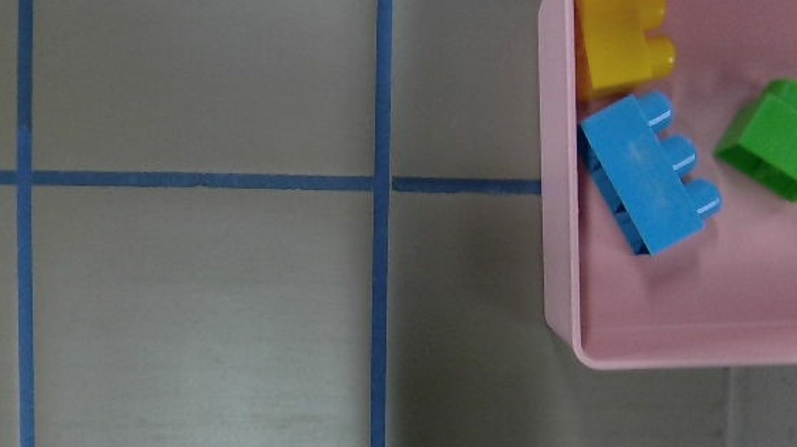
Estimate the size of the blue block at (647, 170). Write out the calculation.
True size ≈ 9.4 cm
Edges: (612, 104), (684, 238)
Apparent size = √((684 - 612)² + (238 - 104)²) = 152 px
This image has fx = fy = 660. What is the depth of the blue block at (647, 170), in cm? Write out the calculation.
Depth = focal length × true size / apparent size = 660 × 9.4 / 152 = 40.8 cm
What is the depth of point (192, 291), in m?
0.448
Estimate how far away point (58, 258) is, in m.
0.447
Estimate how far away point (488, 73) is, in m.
0.440
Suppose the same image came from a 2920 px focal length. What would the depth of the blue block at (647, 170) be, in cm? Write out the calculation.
Depth = focal length × true size / apparent size = 2920 × 9.4 / 152 = 180.6 cm
